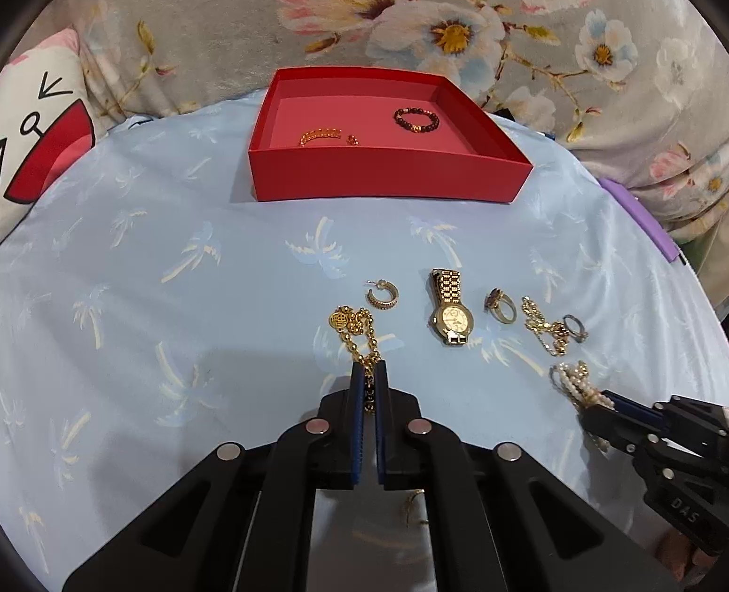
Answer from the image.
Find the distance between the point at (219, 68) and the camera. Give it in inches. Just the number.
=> 12.0
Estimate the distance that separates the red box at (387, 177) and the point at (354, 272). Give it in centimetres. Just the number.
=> 8.9
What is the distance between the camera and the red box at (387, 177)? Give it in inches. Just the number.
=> 8.4
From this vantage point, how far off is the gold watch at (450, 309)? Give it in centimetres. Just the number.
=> 15.9
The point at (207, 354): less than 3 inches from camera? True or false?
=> false
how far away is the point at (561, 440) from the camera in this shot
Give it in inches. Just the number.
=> 4.7
